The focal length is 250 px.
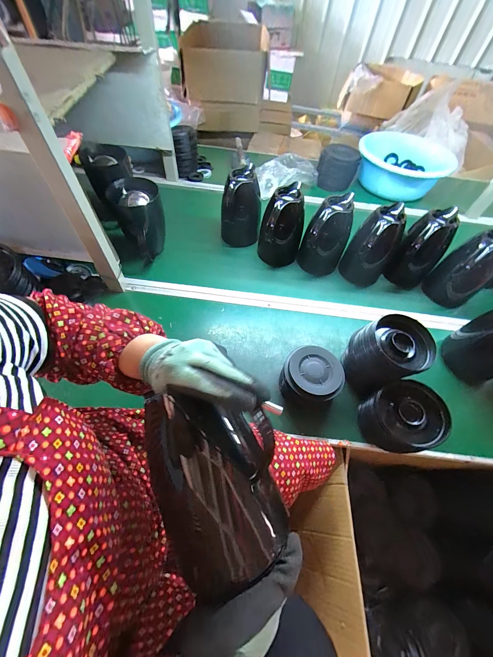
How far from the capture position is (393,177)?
1.016m

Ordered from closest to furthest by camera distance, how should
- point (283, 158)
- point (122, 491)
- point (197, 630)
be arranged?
point (197, 630), point (122, 491), point (283, 158)

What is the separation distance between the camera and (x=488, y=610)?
1.829 feet

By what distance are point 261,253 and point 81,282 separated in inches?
20.80

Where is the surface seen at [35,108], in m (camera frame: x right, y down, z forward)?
(-0.313, -0.325, 0.376)

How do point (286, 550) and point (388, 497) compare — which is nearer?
point (286, 550)

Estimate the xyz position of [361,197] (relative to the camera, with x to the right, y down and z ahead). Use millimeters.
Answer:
(505, -577, 1118)

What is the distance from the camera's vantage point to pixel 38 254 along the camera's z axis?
0.661 meters

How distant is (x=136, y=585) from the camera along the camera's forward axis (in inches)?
11.75

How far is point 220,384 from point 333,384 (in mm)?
343

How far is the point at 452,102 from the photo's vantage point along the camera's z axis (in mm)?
1914

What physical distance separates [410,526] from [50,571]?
0.800 meters

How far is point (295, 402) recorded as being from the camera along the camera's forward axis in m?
0.571

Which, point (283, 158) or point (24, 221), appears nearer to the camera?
point (24, 221)

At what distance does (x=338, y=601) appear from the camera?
1.464 ft

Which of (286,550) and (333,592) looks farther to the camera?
(333,592)

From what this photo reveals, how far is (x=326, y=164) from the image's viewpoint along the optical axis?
3.340 feet

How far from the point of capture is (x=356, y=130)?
6.920 feet

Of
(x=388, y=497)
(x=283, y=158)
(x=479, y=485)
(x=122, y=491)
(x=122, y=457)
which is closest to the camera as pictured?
(x=122, y=491)

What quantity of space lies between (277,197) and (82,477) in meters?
0.702

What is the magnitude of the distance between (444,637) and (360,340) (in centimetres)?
68.6

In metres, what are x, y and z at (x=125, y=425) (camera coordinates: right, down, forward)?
(-0.199, 0.159, 0.419)

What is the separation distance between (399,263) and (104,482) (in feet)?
2.701
